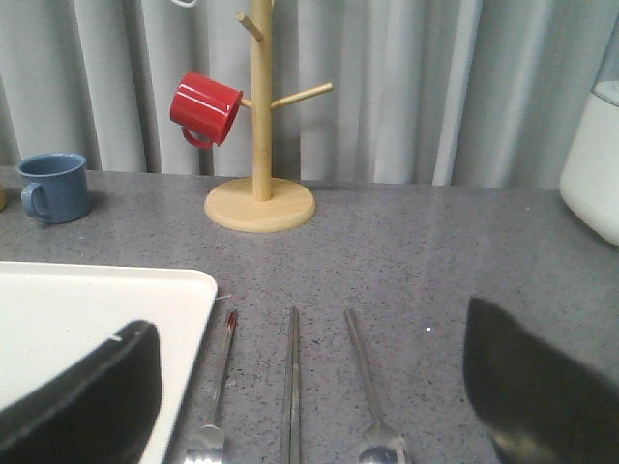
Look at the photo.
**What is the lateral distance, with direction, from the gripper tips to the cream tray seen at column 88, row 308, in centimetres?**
Left 20.7 cm

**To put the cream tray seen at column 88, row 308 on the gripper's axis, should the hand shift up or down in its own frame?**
Down

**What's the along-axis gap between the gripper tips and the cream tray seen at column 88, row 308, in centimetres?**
Around 28.7 cm

